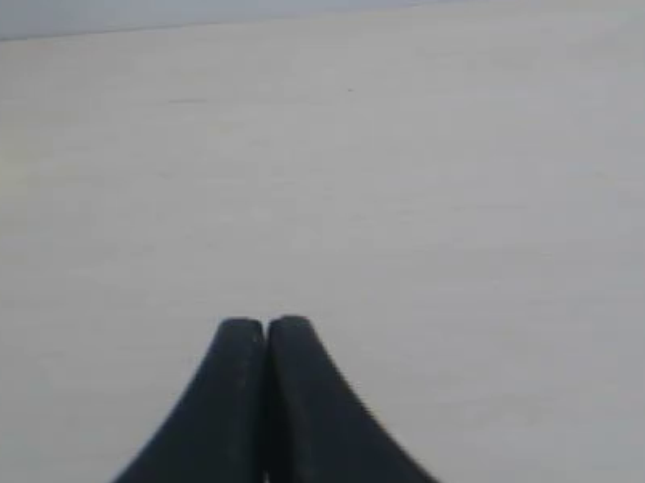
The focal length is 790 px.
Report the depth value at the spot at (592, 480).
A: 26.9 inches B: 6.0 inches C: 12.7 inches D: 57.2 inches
C
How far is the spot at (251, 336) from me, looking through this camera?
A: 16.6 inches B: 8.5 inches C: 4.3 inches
C
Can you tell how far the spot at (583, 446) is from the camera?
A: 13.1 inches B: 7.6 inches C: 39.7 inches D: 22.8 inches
A
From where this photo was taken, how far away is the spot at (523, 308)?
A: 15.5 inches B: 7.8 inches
A
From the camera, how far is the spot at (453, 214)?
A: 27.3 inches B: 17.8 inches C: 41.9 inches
B
